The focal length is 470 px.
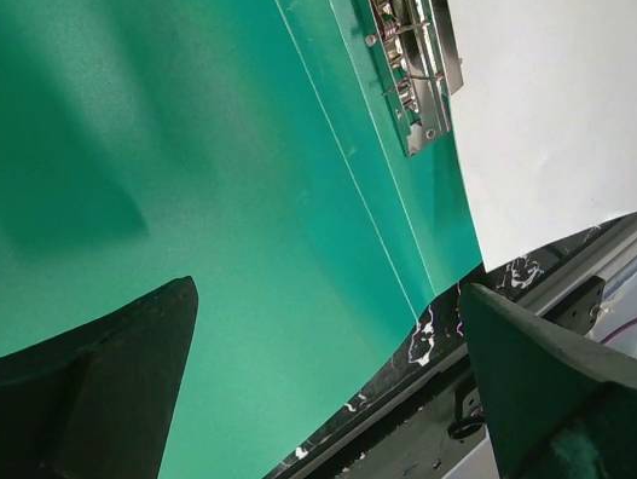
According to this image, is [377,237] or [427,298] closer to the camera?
[377,237]

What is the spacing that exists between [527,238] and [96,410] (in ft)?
0.828

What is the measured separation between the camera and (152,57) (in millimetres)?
149

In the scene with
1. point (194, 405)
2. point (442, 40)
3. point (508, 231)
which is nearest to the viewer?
point (442, 40)

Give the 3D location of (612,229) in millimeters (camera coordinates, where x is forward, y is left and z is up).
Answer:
(437, -281, 10)

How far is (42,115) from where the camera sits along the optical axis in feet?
0.458

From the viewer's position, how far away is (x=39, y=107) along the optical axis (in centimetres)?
13.8

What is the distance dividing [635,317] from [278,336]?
0.536 m

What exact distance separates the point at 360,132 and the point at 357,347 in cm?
12.3

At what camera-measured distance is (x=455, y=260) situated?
0.293m

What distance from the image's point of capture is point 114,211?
163 mm

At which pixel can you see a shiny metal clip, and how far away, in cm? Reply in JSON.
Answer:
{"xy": [407, 46], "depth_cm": 18.7}

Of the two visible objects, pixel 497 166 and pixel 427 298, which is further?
pixel 427 298

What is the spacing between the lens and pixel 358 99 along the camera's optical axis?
0.662 feet

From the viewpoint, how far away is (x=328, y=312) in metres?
0.244

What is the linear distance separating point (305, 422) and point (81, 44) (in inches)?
8.46

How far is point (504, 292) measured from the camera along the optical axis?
1.181ft

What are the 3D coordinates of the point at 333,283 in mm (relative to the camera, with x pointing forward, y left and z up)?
(238, -7, -22)
